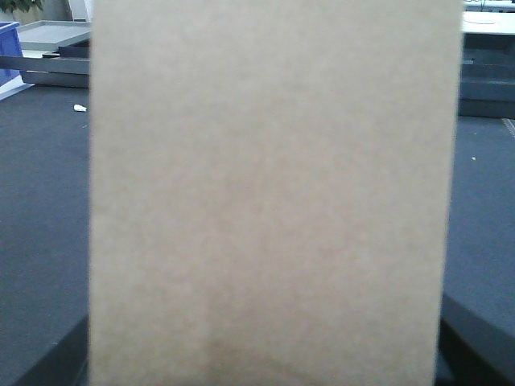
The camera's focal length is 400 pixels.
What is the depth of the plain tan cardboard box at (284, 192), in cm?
7.2
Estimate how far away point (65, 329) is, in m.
0.41
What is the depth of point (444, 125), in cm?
7.0
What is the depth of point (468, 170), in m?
0.70
